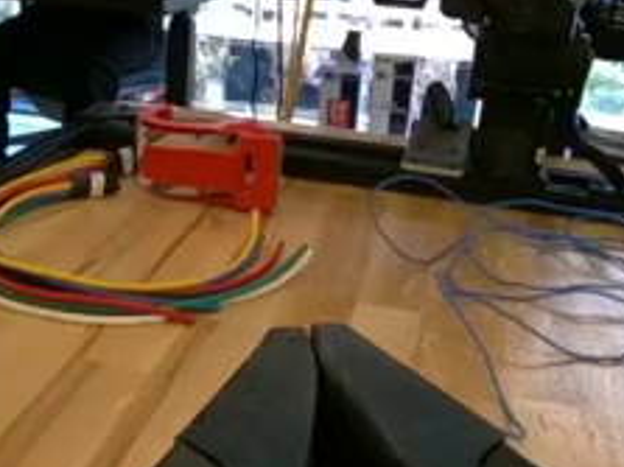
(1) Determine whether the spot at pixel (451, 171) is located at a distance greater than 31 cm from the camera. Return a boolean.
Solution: True
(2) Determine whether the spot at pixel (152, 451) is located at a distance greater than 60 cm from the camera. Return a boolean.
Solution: False
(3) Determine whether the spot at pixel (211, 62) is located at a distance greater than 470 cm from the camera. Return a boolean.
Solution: False
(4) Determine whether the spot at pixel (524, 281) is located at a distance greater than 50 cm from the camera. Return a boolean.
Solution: True
